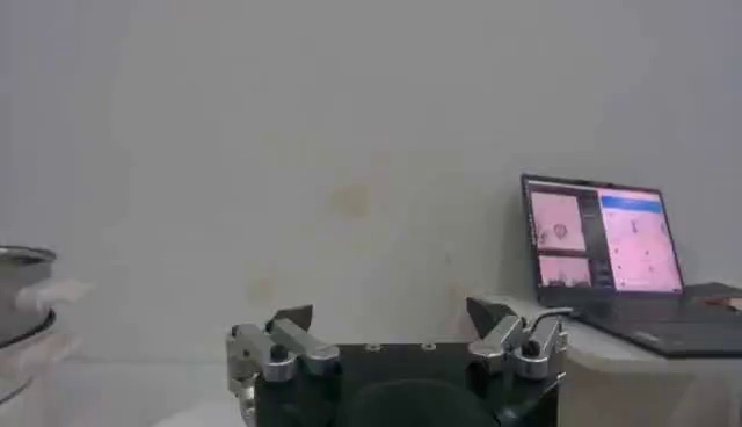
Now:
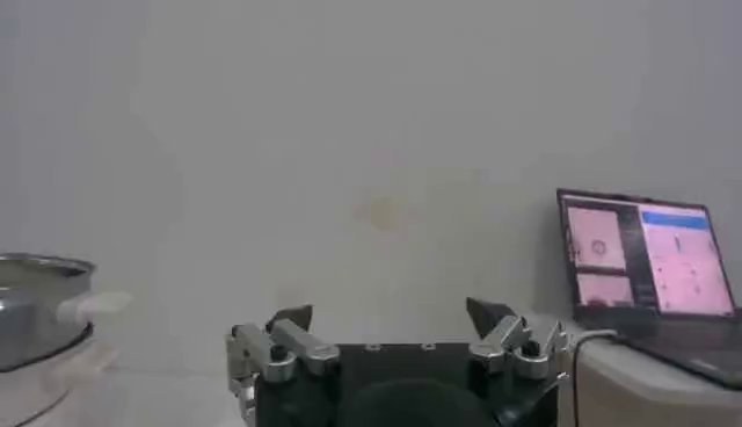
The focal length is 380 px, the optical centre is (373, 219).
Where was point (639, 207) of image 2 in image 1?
[599, 191]
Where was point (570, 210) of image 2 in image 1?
[534, 195]
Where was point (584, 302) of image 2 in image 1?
[545, 282]
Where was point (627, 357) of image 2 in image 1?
[581, 332]
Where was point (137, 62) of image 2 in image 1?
[97, 45]
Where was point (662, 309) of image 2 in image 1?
[618, 287]
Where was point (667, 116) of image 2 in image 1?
[625, 105]
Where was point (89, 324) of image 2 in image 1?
[51, 312]
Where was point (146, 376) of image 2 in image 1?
[116, 365]
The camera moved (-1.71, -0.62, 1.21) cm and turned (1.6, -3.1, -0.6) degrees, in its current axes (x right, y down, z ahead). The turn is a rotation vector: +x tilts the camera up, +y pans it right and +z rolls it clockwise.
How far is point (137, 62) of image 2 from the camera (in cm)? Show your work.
Same point in image 1: (97, 45)
Lens distortion: small
With the camera's turn undone = (97, 45) rotated by (-1.6, 3.1, 0.6) degrees = (132, 61)
Parallax in x = 132 - 137 = -5 px, too small to triangulate
Depth: about 67.9 cm
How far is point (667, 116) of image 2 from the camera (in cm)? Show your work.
Same point in image 1: (625, 105)
Lens distortion: small
With the camera's turn undone = (625, 105) rotated by (-1.6, 3.1, 0.6) degrees = (655, 115)
Parallax in x = 655 - 667 = -12 px
Pixels from centre = 655 - 373 = 282 px
Depth = (focal length * move right - pixels from centre * move ahead) / parallax = (380 * (-1.71) - 282 * 1.21) / (-12) = (-649.8 - 341.22) / (-12) = -991.02 / (-12) = 82.6 cm
